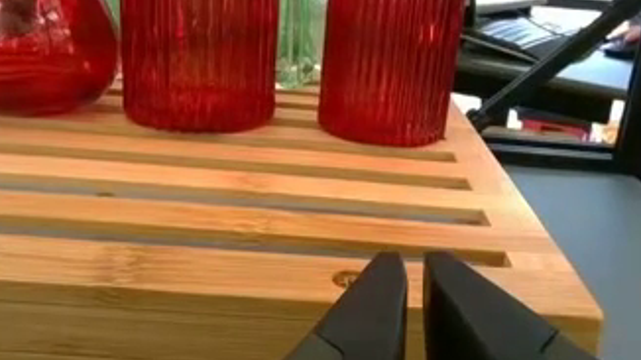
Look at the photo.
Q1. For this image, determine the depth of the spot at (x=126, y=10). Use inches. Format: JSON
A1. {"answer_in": 9.0}

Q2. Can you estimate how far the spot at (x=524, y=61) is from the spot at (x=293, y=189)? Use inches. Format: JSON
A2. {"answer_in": 37.7}

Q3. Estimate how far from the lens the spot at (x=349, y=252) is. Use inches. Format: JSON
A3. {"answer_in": 6.3}

